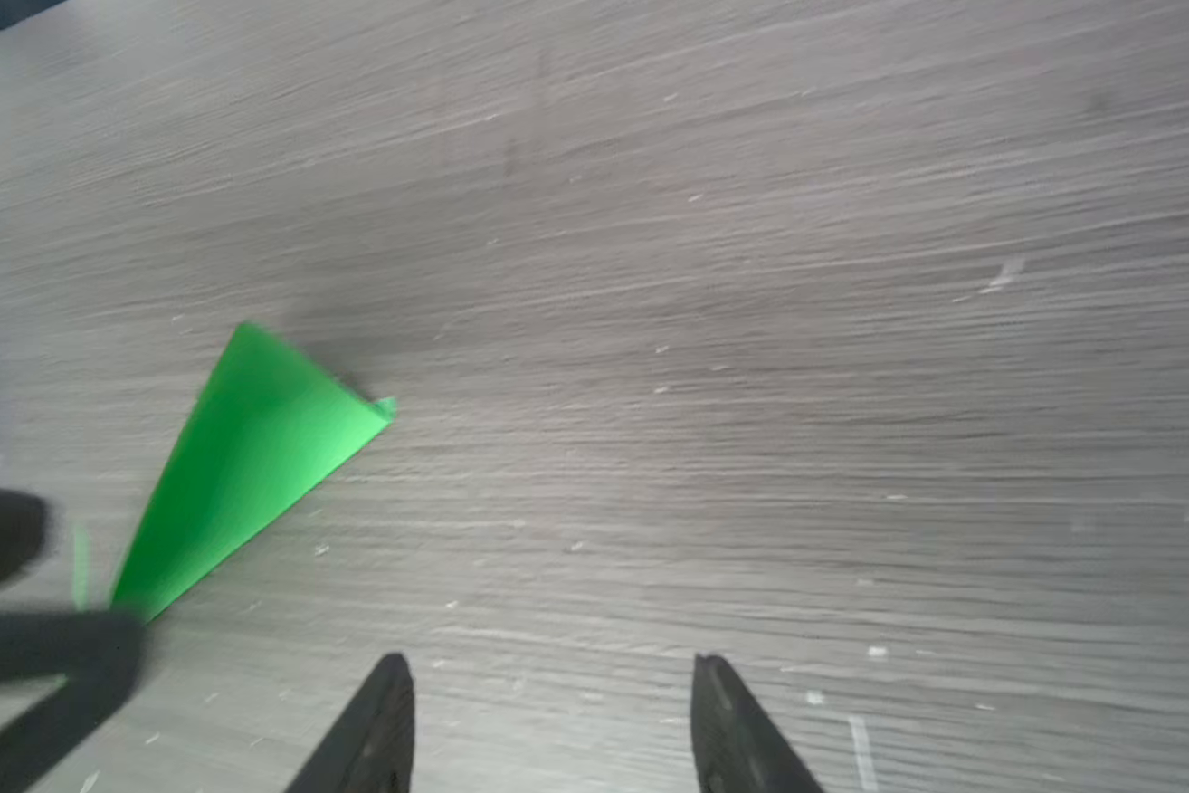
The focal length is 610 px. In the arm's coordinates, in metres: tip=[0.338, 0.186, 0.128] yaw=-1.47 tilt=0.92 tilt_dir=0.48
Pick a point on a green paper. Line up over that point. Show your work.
Green paper: pixel (279, 424)
Going straight down, the gripper lands at: (708, 633)
Offset right in the picture ~ -0.179 m
Offset up in the picture ~ 0.077 m
Picture right, in the arm's axes = (cos(yaw), sin(yaw)) = (cos(-1.47), sin(-1.47)) = (0.101, -0.995)
Picture up, in the arm's axes = (-sin(yaw), cos(yaw)) = (0.995, 0.101)
Move = offset right * picture right + offset up * picture up = -0.179 * (0.101, -0.995) + 0.077 * (0.995, 0.101) = (0.059, 0.186) m
New position = tip + move = (0.338, 0.186) + (0.059, 0.186) = (0.397, 0.372) m
Length of the move = sqrt(0.059**2 + 0.186**2) = 0.195 m
Already lined up (within 0.02 m)? 0.195 >= 0.02, so no
